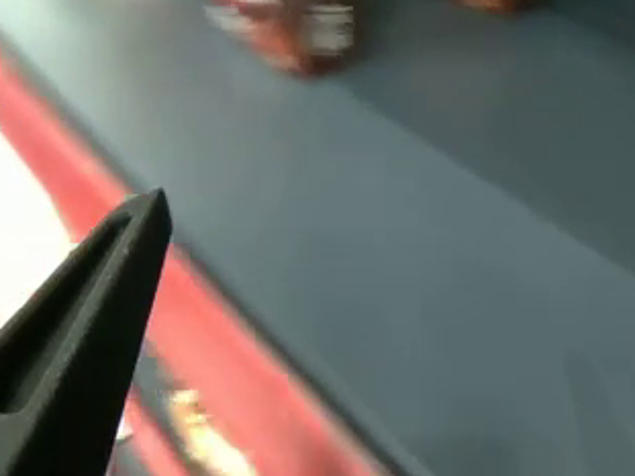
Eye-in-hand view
Measured from the camera, point (405, 31) sits behind point (301, 207) by 4.2 inches.
The distance between the lens and the grey shelf board @ (407, 217) is 11.4 inches.
The photo places point (566, 313) at a depth of 9.6 inches.
Point (566, 58) is at a depth of 14.8 inches.
Point (47, 401) is at a depth of 3.2 inches.
The distance from the grey shelf board @ (407, 217) to point (301, 207) is 1.9 inches.
The scene depth at point (342, 472) is 8.5 inches.
